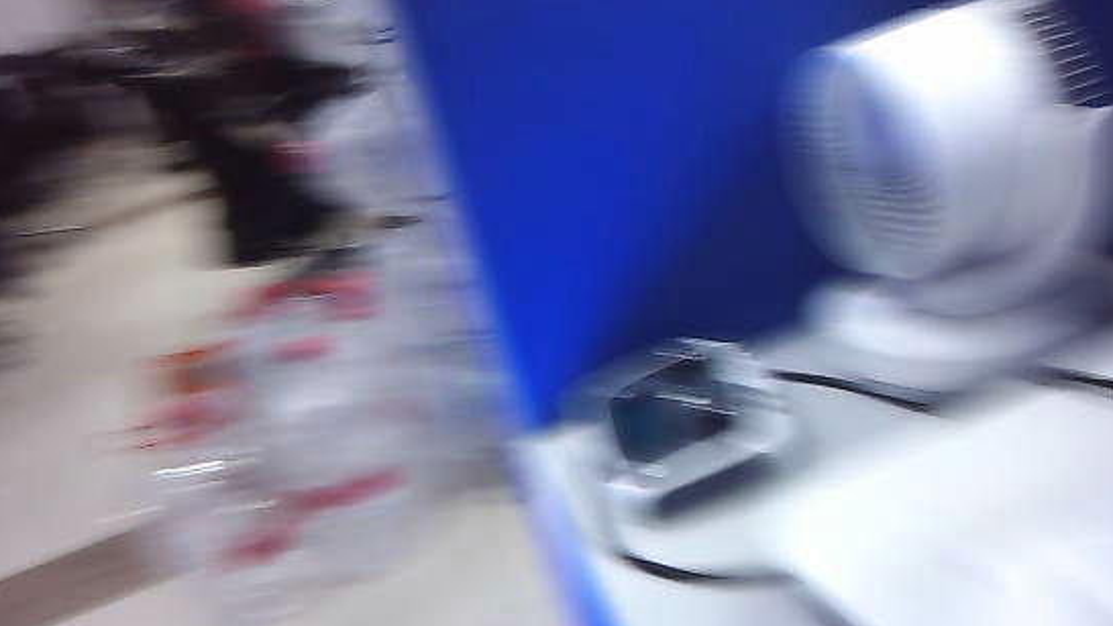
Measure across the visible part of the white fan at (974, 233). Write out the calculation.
Actual size ≈ 29.5 cm
Endpoints: (952, 5), (988, 374)
Size in the image = sqrt((988 - 952)^2 + (374 - 5)^2) = 371 px
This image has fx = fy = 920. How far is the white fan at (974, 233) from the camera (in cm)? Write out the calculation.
Depth = focal length * actual size / size in the image = 920 * 29.5 / 371 = 73.2 cm
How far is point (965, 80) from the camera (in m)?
0.675
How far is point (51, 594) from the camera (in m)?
2.213
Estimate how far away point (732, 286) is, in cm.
89.9
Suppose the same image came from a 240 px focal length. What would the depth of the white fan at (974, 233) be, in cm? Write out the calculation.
Depth = focal length * actual size / size in the image = 240 * 29.5 / 371 = 19.1 cm
